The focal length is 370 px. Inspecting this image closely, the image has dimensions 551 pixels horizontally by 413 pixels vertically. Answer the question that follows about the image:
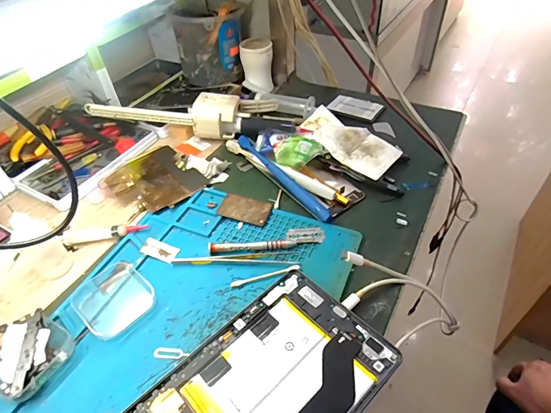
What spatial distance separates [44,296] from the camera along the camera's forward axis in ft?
1.226

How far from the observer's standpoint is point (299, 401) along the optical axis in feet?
0.933

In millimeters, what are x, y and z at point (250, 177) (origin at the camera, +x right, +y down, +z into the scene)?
(-34, -39, 490)

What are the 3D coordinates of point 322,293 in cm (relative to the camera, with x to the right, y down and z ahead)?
(4.5, 8.3, 34.8)

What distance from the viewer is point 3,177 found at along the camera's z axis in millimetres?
478

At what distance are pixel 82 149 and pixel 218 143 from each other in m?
0.201

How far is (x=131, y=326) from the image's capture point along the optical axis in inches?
13.49

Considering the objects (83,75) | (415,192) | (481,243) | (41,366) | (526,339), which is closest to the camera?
(41,366)

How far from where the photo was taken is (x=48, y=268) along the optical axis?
0.392 metres

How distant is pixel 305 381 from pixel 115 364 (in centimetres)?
16.6

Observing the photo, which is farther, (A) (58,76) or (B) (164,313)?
(A) (58,76)

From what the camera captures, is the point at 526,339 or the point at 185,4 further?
the point at 526,339

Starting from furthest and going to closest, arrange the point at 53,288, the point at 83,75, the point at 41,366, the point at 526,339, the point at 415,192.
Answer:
the point at 526,339 > the point at 83,75 > the point at 415,192 > the point at 53,288 > the point at 41,366

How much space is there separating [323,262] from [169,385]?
7.18 inches

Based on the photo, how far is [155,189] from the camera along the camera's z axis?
0.463 m

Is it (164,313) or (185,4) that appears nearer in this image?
(164,313)

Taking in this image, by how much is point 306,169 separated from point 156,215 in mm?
199

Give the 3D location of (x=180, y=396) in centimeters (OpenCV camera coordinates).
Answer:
(-7.5, 15.1, 29.1)

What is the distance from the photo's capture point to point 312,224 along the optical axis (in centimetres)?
41.8

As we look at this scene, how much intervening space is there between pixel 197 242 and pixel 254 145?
0.576ft

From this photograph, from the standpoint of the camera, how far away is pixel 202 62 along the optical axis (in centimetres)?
60.9

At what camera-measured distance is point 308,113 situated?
573 mm

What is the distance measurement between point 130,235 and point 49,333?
12.9 cm
